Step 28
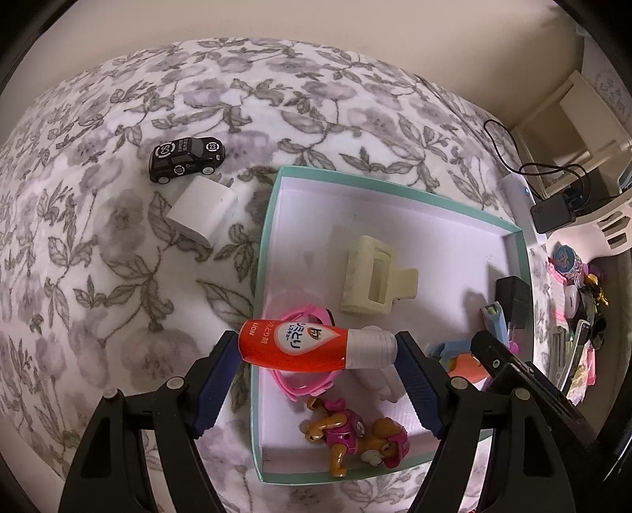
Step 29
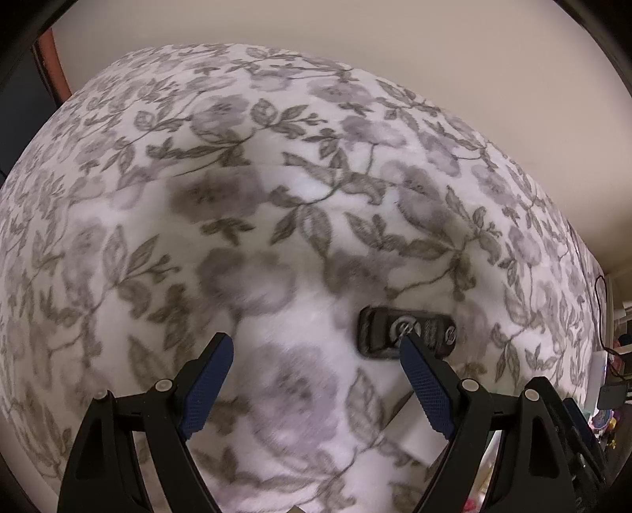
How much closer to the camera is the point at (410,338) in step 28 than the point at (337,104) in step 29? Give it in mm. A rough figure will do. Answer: 112 millimetres
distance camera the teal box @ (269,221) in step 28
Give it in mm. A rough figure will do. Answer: approx. 162 millimetres
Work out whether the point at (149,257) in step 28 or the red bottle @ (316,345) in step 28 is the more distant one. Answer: the point at (149,257) in step 28
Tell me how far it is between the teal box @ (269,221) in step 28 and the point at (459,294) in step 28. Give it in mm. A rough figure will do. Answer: approx. 187 millimetres
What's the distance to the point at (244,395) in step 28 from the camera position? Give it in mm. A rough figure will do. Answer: approx. 155 millimetres
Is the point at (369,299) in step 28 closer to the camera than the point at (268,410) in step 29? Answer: no
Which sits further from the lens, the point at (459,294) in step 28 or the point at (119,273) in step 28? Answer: the point at (459,294) in step 28
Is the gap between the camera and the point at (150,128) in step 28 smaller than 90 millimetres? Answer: no
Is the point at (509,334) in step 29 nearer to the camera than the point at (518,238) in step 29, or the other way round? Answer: the point at (509,334) in step 29
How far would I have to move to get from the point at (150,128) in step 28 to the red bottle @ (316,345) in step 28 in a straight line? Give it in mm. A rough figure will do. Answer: approx. 277 millimetres
